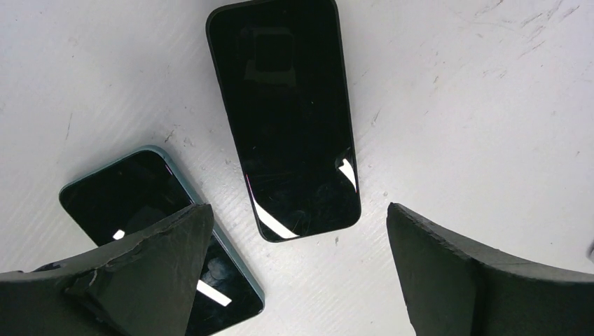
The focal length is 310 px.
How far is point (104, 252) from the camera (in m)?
0.085
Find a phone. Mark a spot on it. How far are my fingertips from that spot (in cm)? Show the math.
Where the fingertips would meet: at (297, 208), depth ≈ 14.9 cm
Phone: at (275, 43), depth ≈ 16.9 cm
Forward = object depth - fingertip depth = 16.9 - 14.9 = 2.0 cm
Right of the fingertips ≈ -1.2 cm
Down from the fingertips ≈ -8.9 cm
Straight-line distance = sqrt(forward^2 + right^2 + down^2) = sqrt(2.0^2 + (-1.2)^2 + (-8.9)^2) = 9.2 cm
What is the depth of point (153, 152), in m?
0.175
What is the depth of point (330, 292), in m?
0.238
